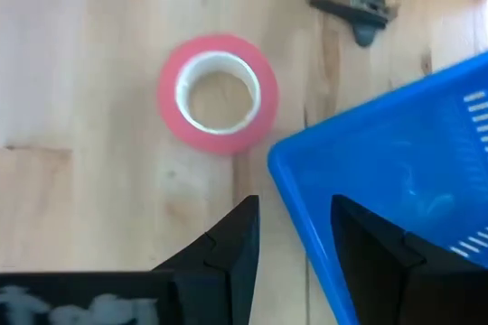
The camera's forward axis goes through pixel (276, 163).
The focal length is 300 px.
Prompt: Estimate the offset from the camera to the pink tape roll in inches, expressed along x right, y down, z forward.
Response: -1.3, -2.2, 6.0

